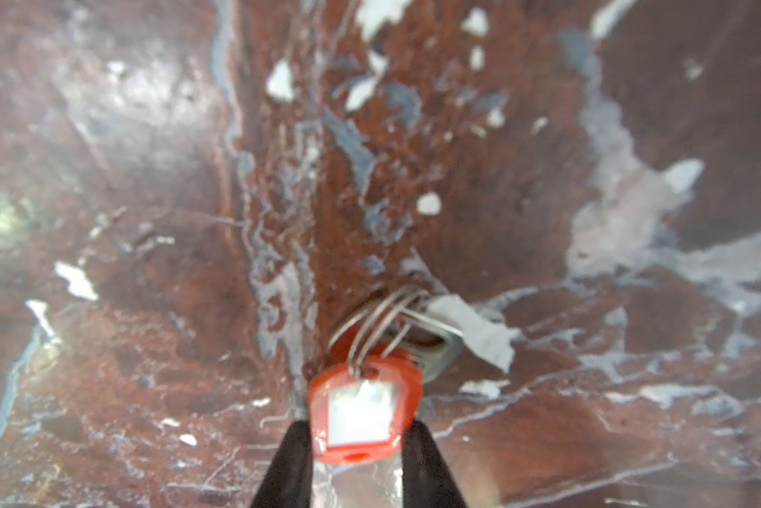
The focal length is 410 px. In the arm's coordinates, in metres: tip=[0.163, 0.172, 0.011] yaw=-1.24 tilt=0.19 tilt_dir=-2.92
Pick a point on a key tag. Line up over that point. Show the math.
Key tag: at (361, 415)
Going straight down, the gripper lands at: (347, 439)
Error right in the image: about 0.004 m
Error up in the image: about 0.010 m
Image right, in the arm's axes = (cos(yaw), sin(yaw)) = (cos(-1.24), sin(-1.24)) = (0.325, -0.946)
Image up, in the arm's axes = (-sin(yaw), cos(yaw)) = (0.946, 0.325)
Move = error right * image right + error up * image up = 0.004 * (0.325, -0.946) + 0.010 * (0.946, 0.325) = (0.011, -0.001) m
Goal = tip + move = (0.163, 0.172) + (0.011, -0.001) = (0.174, 0.171) m
Distance to move = sqrt(0.011^2 + (-0.001)^2) = 0.011 m
Lined up to begin with (within 0.02 m)? 0.011 < 0.02, so yes
